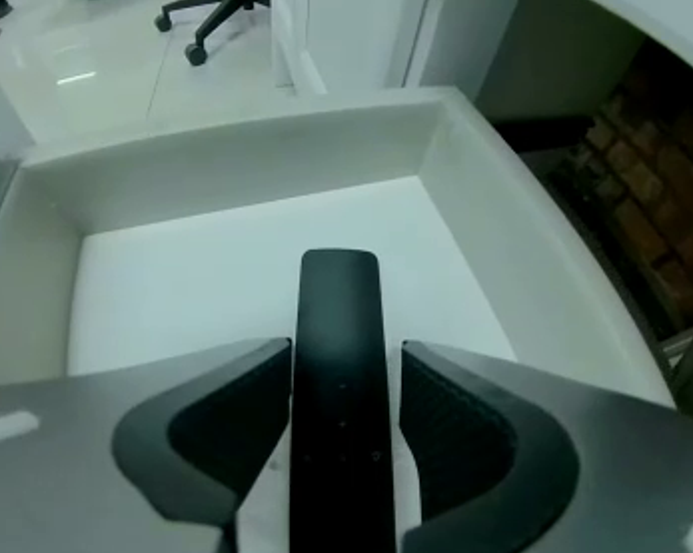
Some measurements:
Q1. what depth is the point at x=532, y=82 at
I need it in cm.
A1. 17.3 centimetres

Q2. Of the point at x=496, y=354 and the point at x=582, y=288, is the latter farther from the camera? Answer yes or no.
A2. no

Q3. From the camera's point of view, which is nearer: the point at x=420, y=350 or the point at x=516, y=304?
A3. the point at x=420, y=350

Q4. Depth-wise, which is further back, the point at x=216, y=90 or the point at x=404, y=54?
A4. the point at x=216, y=90

